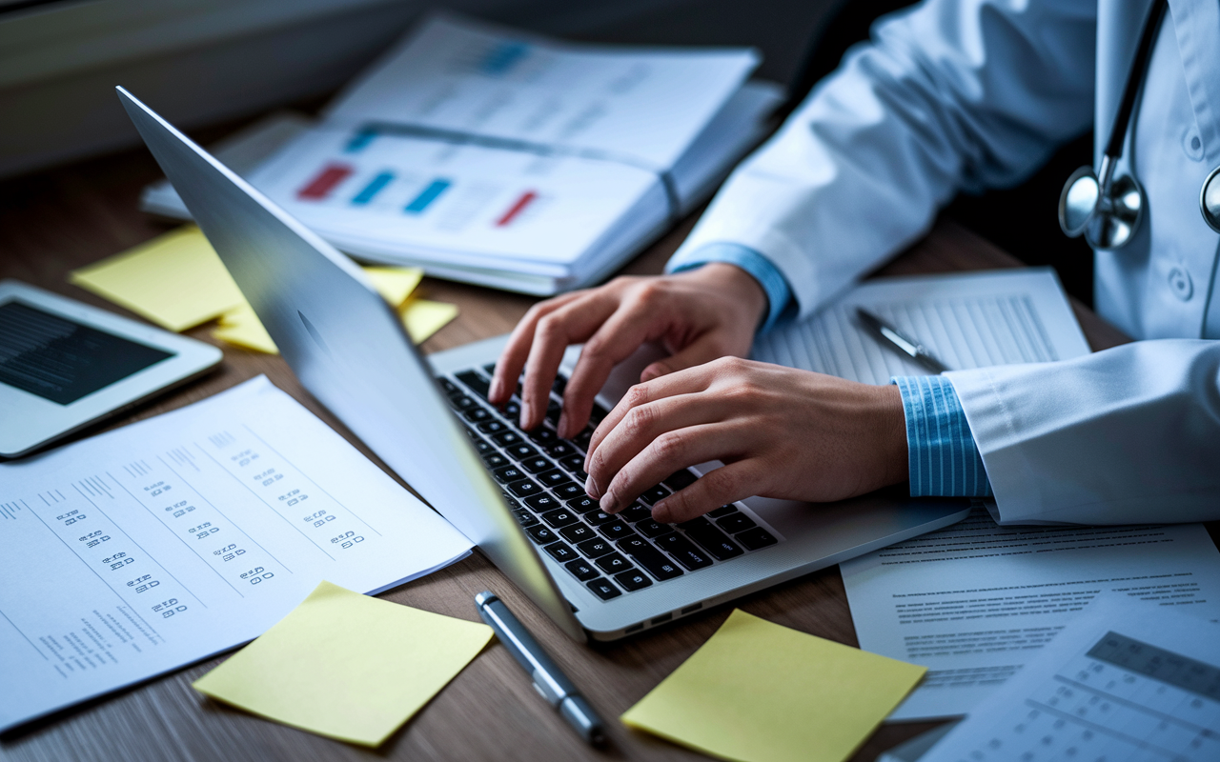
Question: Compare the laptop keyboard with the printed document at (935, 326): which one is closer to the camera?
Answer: The laptop keyboard

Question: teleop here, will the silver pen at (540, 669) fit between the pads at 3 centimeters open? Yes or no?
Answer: Yes

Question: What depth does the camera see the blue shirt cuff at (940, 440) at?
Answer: 61.4 centimeters

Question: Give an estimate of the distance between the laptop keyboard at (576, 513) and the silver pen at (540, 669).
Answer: 9.9 centimeters

